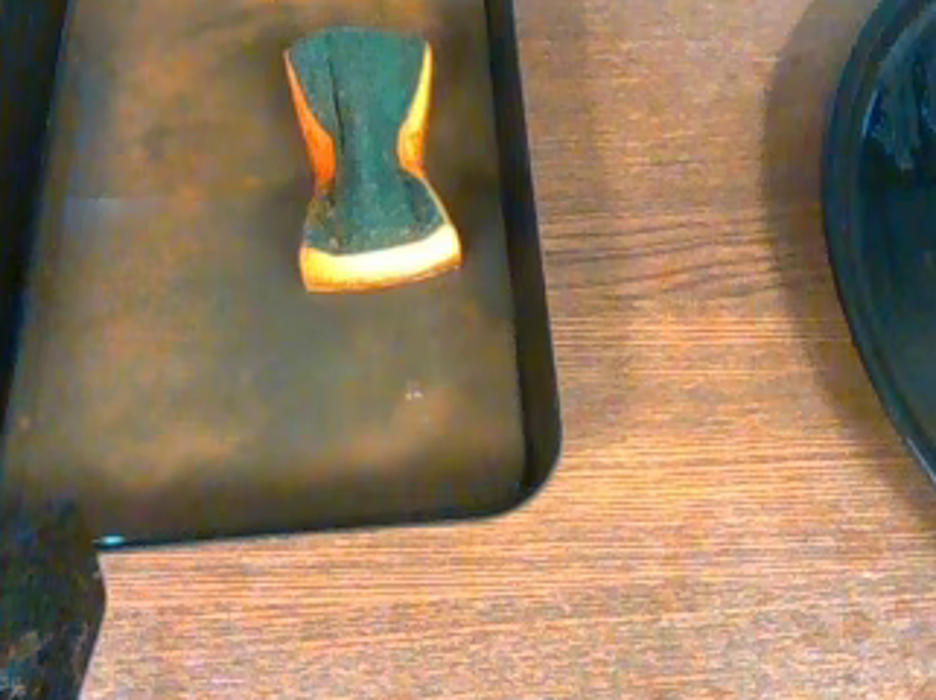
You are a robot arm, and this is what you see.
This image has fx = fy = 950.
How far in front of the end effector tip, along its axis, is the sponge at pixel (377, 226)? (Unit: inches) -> 8.4 inches
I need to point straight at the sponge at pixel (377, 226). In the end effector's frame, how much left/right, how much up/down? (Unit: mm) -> left by 65 millimeters; down by 72 millimeters
